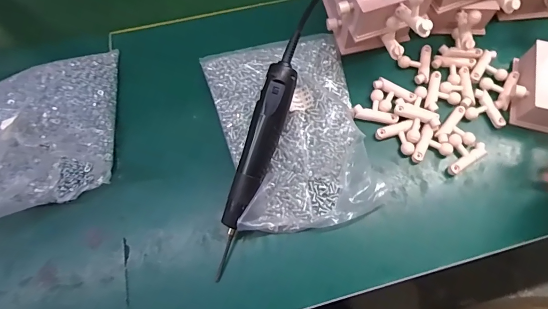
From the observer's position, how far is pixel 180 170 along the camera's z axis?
1.579 ft

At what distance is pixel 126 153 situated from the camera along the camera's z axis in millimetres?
488

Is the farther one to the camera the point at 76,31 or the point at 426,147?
the point at 76,31

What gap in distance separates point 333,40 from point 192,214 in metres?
0.32

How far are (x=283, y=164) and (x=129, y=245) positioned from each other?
0.21 metres

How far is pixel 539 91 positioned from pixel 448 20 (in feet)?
0.55

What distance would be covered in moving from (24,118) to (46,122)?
21 mm

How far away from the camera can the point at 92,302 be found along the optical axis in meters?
0.44

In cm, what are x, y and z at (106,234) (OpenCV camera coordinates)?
(-20.2, 9.7, 47.2)

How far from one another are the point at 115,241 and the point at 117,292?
0.190 ft

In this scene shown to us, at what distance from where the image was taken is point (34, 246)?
465mm

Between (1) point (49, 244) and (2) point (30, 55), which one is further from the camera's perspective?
(2) point (30, 55)

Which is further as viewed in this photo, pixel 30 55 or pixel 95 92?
pixel 30 55

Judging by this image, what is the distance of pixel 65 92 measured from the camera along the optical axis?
1.551 ft

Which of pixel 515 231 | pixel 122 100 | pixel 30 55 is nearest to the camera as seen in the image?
pixel 515 231

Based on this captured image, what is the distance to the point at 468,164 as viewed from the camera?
0.44 metres

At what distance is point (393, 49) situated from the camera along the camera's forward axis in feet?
1.42

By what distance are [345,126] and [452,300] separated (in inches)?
33.84

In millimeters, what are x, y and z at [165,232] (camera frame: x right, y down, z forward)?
(-129, 94, 462)

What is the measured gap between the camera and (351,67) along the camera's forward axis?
0.50m

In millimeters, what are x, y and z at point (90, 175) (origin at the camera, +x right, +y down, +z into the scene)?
(-223, 24, 474)

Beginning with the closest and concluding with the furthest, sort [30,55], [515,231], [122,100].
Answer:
[515,231] → [122,100] → [30,55]

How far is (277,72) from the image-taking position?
1.351 feet
